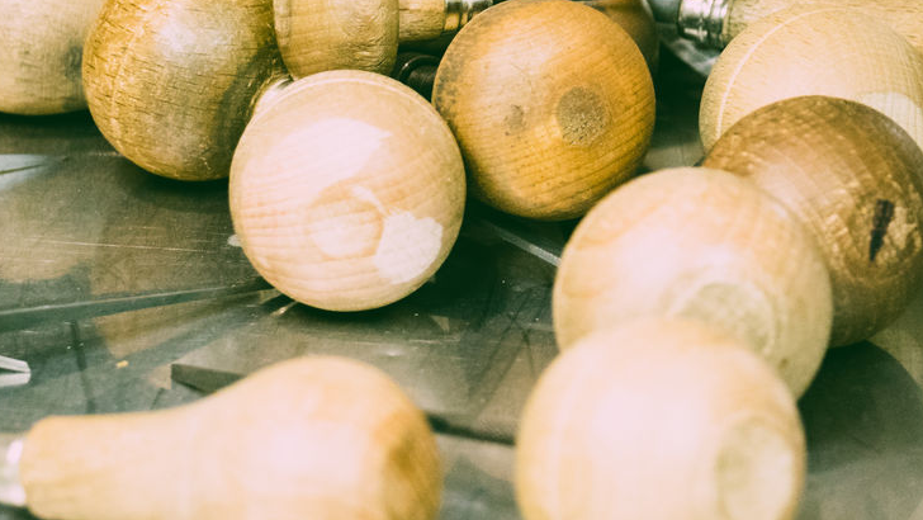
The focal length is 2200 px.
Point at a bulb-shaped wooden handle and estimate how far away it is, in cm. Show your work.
Pixel: (254, 478)
Opposite edges: (1, 462), (439, 491)
Apparent size = sqrt((439 - 1)**2 + (491 - 462)**2) = 439 px
Actual size ~ 5.7 cm
Depth = focal length * actual size / apparent size = 2200 * 5.7 / 439 = 28.6 cm
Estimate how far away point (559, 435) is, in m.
0.279
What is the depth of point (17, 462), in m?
0.294
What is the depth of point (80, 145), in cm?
38.5
